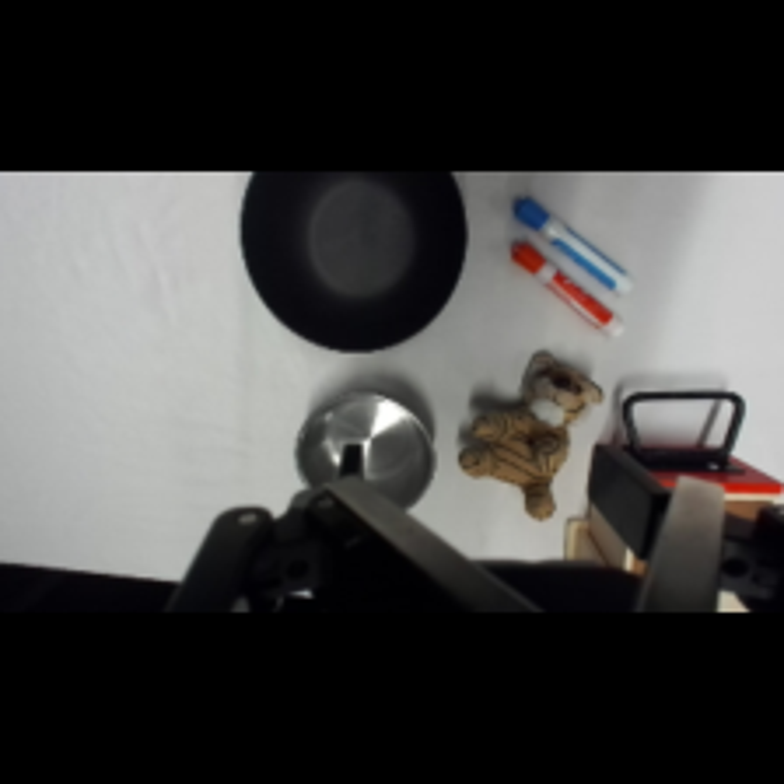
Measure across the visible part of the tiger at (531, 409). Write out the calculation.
Actual size ≈ 12.6 cm
Opposite edges: (502, 482), (553, 359)
Apparent size = √((553 − 502)² + (482 − 359)²) = 133 px
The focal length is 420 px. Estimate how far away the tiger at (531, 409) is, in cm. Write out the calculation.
Depth = focal length × actual size ÷ apparent size = 420 × 12.6 ÷ 133 = 39.8 cm
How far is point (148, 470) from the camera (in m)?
0.483
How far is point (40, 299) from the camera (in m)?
0.424
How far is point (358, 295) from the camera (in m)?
0.399
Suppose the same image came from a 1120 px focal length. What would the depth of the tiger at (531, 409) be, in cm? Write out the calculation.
Depth = focal length × actual size ÷ apparent size = 1120 × 12.6 ÷ 133 = 106.1 cm
